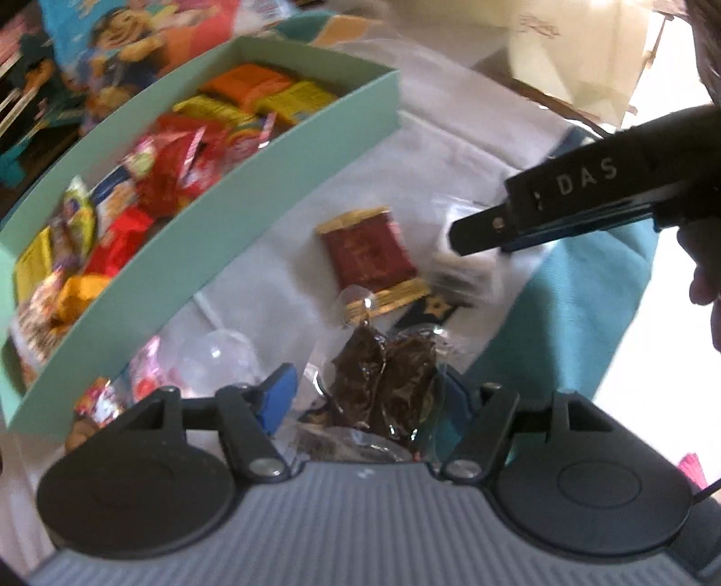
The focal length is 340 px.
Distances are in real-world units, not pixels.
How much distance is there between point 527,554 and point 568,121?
0.375m

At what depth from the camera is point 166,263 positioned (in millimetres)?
169

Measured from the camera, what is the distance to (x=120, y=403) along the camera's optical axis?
166 millimetres

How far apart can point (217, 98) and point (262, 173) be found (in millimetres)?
207

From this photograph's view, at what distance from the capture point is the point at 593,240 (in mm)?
197

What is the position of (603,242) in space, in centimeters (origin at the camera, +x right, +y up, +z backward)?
(17.2, 3.4, -19.5)

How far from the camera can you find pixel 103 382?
16.5 centimetres

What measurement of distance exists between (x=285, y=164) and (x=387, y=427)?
0.162 m

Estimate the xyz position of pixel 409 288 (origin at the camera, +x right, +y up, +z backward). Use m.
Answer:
(0.026, 0.001, -0.191)

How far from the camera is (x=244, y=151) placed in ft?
0.733

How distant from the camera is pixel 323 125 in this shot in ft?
0.652

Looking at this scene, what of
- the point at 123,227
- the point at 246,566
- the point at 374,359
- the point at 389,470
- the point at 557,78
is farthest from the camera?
the point at 557,78

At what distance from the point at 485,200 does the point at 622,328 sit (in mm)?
130

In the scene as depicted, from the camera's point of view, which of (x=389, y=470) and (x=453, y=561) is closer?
(x=453, y=561)

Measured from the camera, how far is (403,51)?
339mm

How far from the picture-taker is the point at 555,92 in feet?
1.690

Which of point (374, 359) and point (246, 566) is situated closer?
point (246, 566)

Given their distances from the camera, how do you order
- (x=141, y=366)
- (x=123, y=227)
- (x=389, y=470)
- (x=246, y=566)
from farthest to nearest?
(x=123, y=227) > (x=141, y=366) > (x=389, y=470) > (x=246, y=566)

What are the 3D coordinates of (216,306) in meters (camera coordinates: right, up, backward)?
(-0.094, -0.010, -0.199)

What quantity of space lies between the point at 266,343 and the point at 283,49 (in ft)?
0.971

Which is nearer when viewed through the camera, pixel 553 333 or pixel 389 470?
pixel 389 470

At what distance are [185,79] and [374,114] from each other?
9.54 inches

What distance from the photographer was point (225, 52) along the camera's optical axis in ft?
0.980
